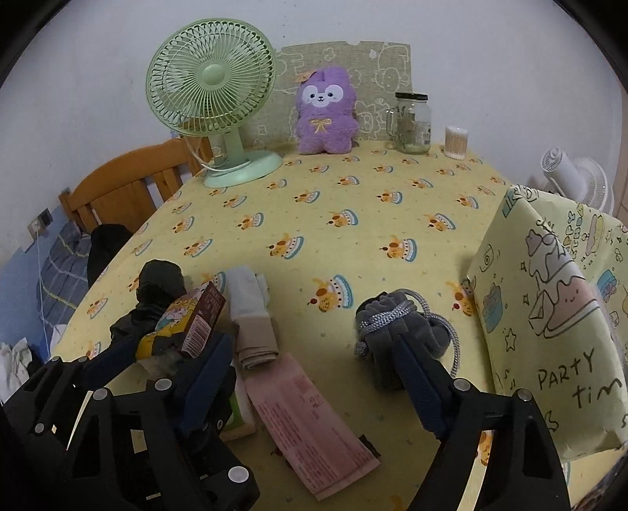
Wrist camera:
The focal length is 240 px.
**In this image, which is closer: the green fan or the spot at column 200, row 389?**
the spot at column 200, row 389

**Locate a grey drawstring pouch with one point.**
column 397, row 326

